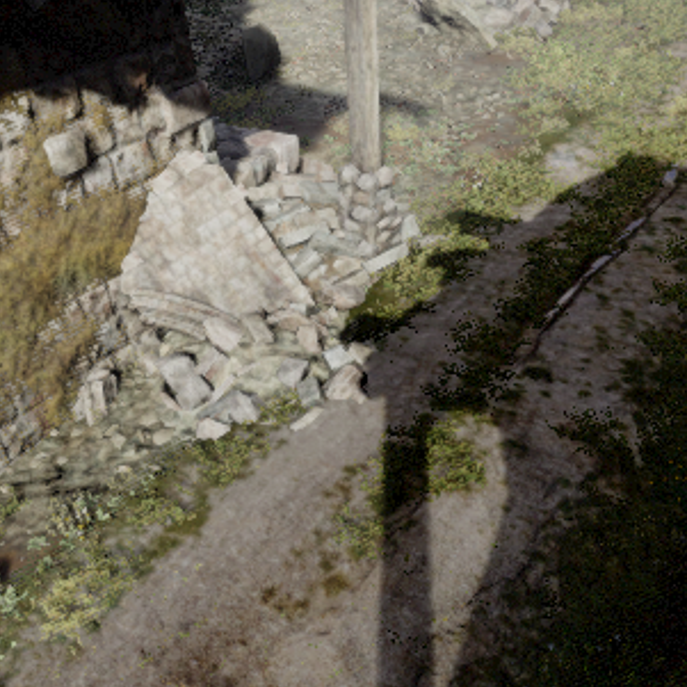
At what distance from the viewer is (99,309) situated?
876 centimetres

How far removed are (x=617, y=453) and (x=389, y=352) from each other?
295 centimetres

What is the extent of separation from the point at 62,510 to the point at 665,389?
20.9 feet

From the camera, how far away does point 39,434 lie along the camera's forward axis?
8.42 meters

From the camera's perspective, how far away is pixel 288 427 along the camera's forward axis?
7951 mm

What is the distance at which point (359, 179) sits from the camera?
1005 cm

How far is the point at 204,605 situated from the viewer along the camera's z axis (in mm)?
6304

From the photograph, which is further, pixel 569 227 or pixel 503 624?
pixel 569 227

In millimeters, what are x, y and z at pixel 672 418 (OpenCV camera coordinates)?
(3556, 813, 7422)

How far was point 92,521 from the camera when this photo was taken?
737 cm

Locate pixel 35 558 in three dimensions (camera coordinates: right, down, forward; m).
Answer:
(-2.86, 2.07, 7.16)

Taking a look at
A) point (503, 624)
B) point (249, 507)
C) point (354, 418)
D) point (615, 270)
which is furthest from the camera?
point (615, 270)

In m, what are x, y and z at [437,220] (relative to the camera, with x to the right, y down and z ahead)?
(1.51, -1.82, 11.47)

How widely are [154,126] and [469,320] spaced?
164 inches

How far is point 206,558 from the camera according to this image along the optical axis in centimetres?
667

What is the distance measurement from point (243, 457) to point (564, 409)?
3.46m

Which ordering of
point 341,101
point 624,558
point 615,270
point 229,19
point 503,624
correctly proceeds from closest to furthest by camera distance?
point 503,624 < point 624,558 < point 615,270 < point 341,101 < point 229,19

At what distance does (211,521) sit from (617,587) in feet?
12.5

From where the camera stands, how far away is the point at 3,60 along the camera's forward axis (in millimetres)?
7278

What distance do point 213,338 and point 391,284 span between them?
2.53m

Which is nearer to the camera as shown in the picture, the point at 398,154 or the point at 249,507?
the point at 249,507

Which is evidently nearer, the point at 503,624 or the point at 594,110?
the point at 503,624

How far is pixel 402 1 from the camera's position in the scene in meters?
20.0
